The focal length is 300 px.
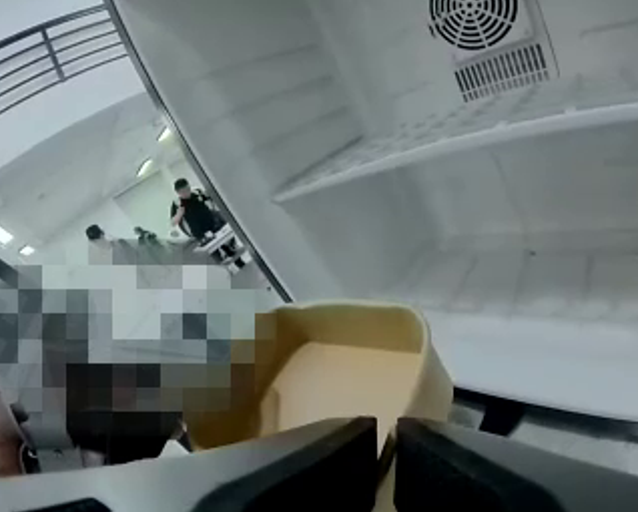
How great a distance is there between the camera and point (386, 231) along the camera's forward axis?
377 millimetres

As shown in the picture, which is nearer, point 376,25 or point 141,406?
point 141,406

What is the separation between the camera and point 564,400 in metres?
0.145

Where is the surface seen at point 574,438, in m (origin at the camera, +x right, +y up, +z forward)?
(0.187, -0.140, 0.153)

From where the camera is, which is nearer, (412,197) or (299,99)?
(299,99)

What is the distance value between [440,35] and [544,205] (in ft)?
0.672

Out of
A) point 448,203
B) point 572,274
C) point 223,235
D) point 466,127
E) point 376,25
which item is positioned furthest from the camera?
point 223,235

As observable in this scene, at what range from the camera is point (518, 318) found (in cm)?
21.8

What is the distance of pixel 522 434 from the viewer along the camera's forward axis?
0.182 metres

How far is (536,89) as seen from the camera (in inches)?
7.86

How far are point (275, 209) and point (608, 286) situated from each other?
31.0 cm

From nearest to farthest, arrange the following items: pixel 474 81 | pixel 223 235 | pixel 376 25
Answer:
pixel 474 81, pixel 376 25, pixel 223 235

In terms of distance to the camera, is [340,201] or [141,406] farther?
[340,201]

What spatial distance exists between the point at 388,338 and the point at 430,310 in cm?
14.2

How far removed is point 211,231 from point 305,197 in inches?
146.73

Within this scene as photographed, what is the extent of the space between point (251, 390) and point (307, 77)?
31.1 centimetres

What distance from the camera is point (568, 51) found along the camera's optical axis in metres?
0.172

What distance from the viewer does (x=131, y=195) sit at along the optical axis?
4.847m

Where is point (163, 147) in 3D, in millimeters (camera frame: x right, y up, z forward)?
(-2726, 1855, 5033)

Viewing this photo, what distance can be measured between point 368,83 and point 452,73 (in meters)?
0.103

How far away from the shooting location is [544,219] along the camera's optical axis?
0.270m

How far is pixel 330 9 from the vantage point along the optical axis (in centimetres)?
29.7

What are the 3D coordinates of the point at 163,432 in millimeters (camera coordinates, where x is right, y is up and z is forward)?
(-107, -113, 179)
